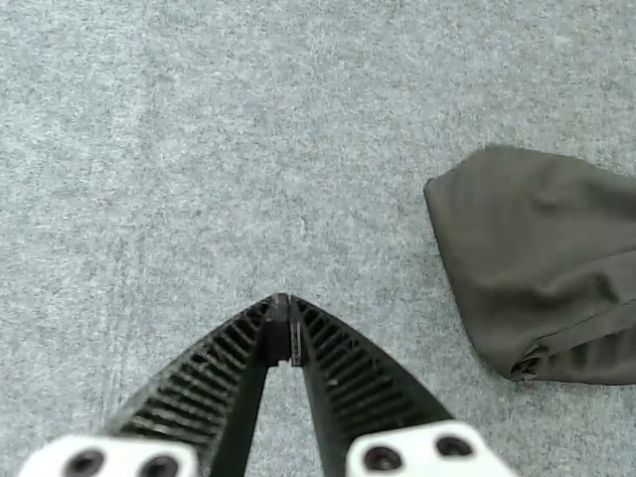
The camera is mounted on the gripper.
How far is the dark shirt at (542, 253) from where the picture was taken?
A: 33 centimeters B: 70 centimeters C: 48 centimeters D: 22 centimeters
A: 33 centimeters
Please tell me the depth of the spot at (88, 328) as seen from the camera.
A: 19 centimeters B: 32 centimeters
B: 32 centimeters
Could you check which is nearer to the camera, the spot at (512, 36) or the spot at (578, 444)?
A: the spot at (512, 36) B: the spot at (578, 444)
B: the spot at (578, 444)
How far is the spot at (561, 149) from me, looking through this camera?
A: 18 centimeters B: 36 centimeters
B: 36 centimeters
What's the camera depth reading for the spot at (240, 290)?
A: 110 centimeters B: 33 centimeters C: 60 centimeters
B: 33 centimeters
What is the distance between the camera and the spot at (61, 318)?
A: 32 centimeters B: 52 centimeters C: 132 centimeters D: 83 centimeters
A: 32 centimeters
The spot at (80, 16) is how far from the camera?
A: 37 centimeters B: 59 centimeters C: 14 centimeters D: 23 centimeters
A: 37 centimeters
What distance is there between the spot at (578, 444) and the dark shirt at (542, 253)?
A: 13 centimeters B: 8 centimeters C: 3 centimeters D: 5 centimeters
A: 13 centimeters
